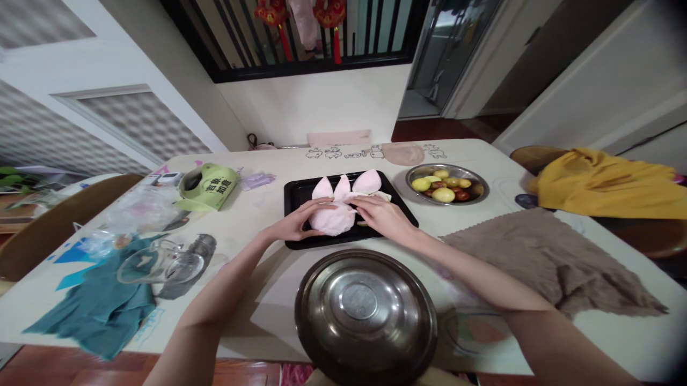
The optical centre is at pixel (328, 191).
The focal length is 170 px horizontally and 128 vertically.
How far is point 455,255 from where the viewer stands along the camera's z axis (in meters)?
0.285

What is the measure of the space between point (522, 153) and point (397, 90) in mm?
712

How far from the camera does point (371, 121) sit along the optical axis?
1078mm

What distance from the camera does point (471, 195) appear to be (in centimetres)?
46.0

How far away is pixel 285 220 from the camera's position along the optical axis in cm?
36.0

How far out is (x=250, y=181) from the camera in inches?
23.21

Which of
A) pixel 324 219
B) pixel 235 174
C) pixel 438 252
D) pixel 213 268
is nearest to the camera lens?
pixel 438 252

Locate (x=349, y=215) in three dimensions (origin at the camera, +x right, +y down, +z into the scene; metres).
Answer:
(0.046, 0.069, 0.370)

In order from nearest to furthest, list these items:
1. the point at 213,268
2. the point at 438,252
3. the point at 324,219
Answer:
the point at 438,252 → the point at 324,219 → the point at 213,268

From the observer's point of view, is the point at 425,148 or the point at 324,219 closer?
the point at 324,219

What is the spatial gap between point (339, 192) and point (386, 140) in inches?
35.90

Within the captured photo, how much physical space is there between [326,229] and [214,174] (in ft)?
1.519

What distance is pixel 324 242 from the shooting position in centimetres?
40.6

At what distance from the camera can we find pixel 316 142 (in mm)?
1183

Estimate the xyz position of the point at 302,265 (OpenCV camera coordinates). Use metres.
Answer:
(-0.062, 0.228, 0.394)

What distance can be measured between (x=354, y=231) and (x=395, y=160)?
1.330 feet

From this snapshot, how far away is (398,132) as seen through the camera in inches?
96.09

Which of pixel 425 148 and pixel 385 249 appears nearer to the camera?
pixel 385 249

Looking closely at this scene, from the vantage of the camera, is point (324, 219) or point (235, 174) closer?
point (324, 219)

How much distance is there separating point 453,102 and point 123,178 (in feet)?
11.470

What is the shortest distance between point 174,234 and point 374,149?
0.783 metres

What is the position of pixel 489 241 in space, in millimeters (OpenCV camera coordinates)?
(374, 154, 391)

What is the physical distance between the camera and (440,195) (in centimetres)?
42.5
